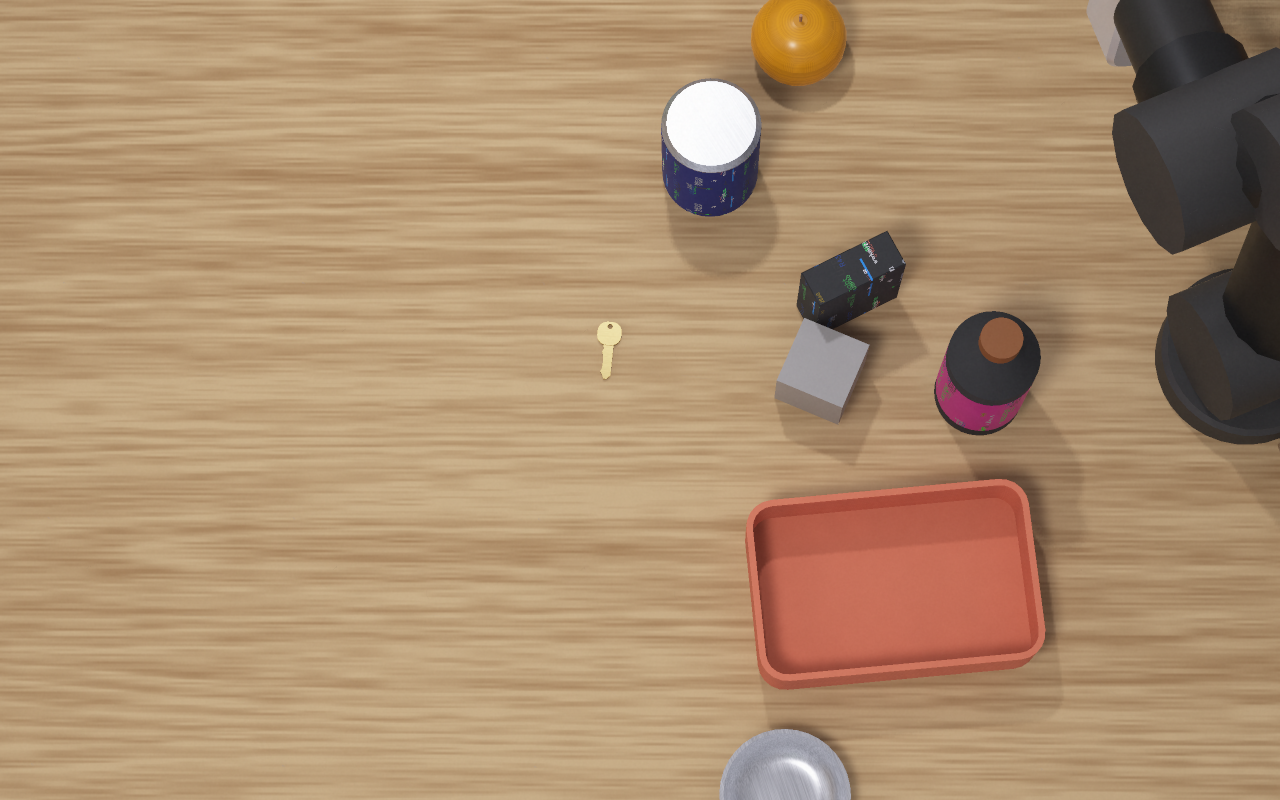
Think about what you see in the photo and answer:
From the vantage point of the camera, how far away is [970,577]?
6.256 feet

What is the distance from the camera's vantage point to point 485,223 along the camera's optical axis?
198.6 centimetres

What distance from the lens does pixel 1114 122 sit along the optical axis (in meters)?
1.66

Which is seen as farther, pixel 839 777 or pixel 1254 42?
pixel 1254 42

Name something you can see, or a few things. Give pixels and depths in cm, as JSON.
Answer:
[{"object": "box", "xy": [851, 282], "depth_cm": 187.8}, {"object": "tray", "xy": [893, 584], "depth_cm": 190.7}]

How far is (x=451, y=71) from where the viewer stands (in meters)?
2.02

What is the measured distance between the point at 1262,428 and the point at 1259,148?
0.38m

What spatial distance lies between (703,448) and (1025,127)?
14.16 inches

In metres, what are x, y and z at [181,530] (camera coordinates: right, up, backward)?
(-0.345, -0.098, -1.930)

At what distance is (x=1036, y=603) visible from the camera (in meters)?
1.86

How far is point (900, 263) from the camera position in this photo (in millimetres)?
1881

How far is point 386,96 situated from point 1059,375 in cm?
56.7

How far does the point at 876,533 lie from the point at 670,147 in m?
0.33

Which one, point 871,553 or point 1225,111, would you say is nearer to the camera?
point 1225,111

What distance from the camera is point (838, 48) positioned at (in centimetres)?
196.4

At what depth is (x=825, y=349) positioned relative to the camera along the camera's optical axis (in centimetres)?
190.1

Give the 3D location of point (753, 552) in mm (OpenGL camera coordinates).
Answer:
(83, -111, -1871)
